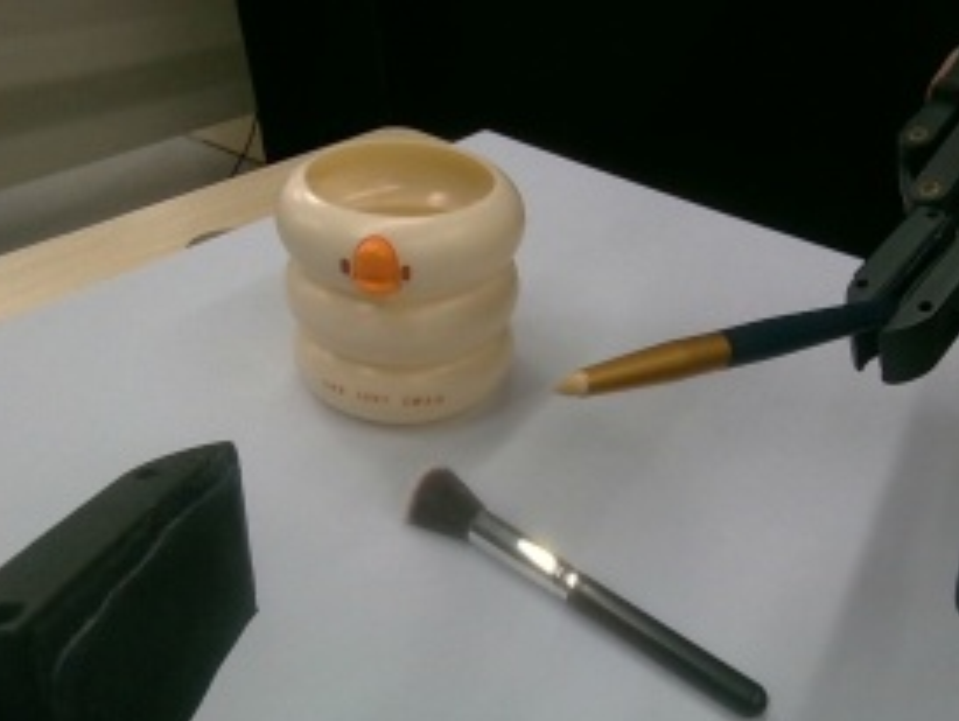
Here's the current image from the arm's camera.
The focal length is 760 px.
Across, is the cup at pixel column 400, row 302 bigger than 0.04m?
Yes.
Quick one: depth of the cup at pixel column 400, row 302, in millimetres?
Approx. 296mm.
